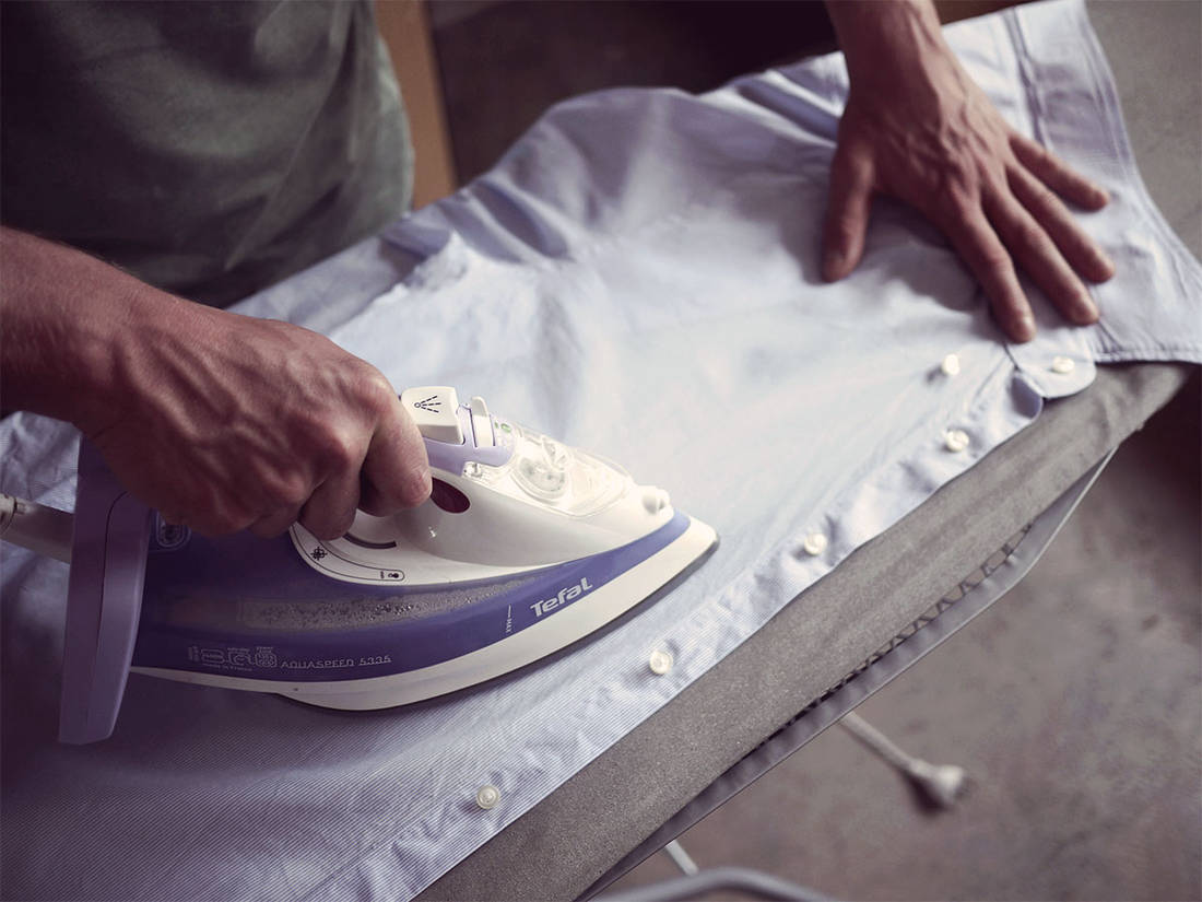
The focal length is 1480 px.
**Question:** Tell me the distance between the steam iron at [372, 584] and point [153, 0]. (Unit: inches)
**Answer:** 10.9

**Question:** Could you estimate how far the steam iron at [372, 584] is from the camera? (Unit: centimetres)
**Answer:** 61.3

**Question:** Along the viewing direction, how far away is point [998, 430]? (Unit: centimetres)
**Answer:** 67.4

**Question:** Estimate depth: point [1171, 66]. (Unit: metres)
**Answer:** 0.783

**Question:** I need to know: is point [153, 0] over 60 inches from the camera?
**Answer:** No.

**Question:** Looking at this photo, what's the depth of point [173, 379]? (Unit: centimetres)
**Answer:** 53.7

